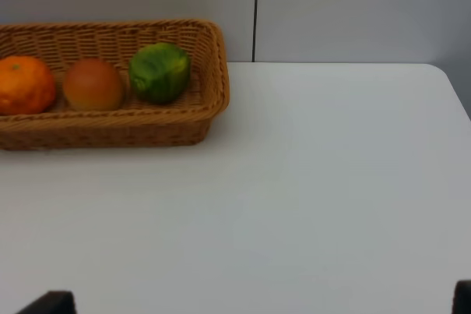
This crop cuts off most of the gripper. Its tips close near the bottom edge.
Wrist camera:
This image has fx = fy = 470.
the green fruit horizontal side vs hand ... left
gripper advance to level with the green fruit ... 42.9 cm
